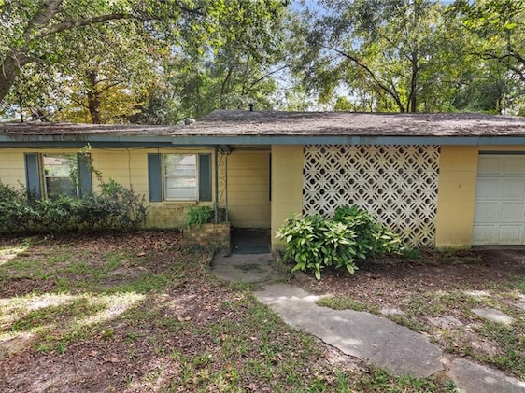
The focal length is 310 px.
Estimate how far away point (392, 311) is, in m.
4.05
